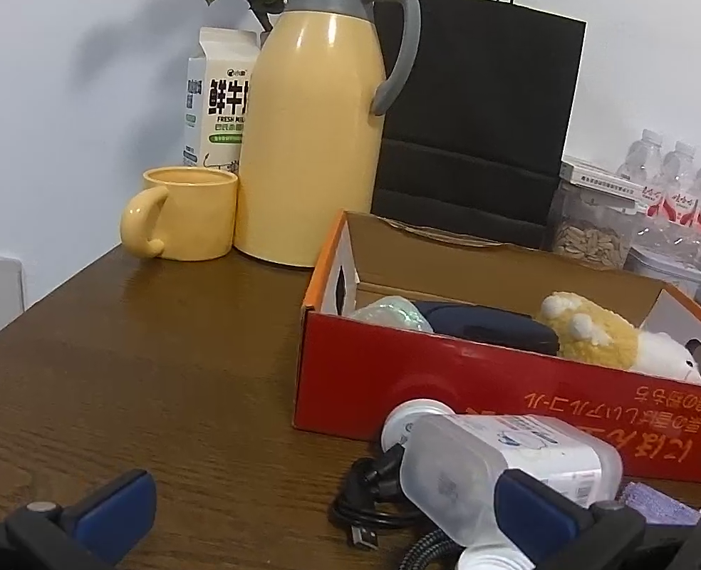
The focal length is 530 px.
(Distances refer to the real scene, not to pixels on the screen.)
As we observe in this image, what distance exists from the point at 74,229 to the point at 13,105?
0.812 feet

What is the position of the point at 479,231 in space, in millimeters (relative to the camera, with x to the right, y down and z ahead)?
(157, -66, 634)

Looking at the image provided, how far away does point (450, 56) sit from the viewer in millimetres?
580

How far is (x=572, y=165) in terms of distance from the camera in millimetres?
569

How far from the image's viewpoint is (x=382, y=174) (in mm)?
624

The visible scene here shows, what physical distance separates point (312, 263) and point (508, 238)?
10.29 inches

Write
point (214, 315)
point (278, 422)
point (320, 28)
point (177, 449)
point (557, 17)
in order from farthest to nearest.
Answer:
point (557, 17) > point (320, 28) > point (214, 315) > point (278, 422) > point (177, 449)

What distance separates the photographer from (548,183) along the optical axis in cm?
60.3

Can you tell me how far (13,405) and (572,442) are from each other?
0.289 m

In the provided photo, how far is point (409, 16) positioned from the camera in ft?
1.417

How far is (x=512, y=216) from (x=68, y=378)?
0.517 m

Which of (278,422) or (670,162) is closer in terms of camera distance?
(278,422)

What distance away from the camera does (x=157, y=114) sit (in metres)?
0.727

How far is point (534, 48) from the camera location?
55.7 centimetres

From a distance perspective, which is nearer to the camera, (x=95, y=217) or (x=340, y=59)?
(x=340, y=59)

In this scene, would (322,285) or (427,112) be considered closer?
(322,285)

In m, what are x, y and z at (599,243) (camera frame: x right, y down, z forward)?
(0.309, -0.057, 0.611)

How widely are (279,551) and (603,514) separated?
5.87 inches

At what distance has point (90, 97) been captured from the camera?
2.365 feet

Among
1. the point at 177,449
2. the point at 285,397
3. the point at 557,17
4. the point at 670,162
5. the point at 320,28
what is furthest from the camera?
the point at 670,162

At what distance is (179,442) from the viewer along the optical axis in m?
0.253

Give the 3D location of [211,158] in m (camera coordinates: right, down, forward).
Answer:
(-0.151, -0.142, 0.565)

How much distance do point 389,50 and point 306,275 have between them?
294mm
